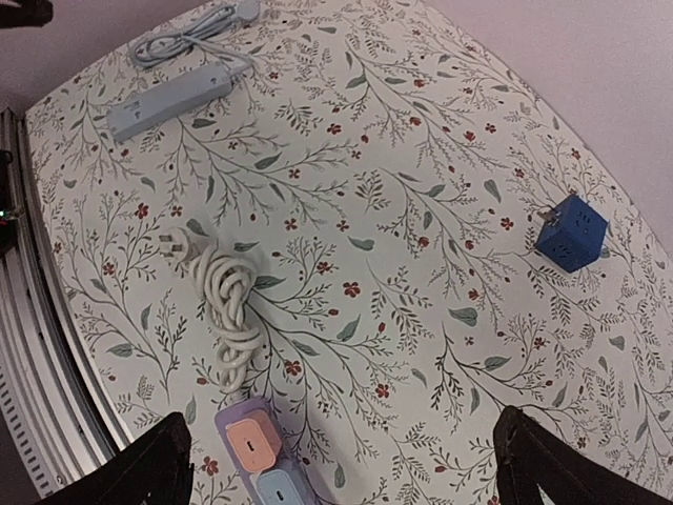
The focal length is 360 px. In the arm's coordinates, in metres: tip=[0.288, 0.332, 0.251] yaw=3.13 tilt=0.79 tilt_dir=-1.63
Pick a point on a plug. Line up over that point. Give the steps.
Plug: at (253, 437)
Spot straight below the gripper: (330, 396)
Gap right in the picture ≈ -0.058 m
Gap up in the picture ≈ -0.029 m
Picture right, in the arm's axes = (cos(yaw), sin(yaw)) = (cos(3.13), sin(3.13)) = (-1.000, 0.012)
Picture up, in the arm's axes = (-sin(yaw), cos(yaw)) = (-0.012, -1.000)
Move = gap right × picture right + gap up × picture up = -0.058 × (-1.000, 0.012) + (-0.029) × (-0.012, -1.000) = (0.058, 0.028) m
New position = tip + move = (0.288, 0.332) + (0.058, 0.028) = (0.346, 0.360) m
Length of the move = √(0.058² + 0.028²) = 0.064 m
Lined up already (within 0.02 m)? 0.064 ≥ 0.02, so no
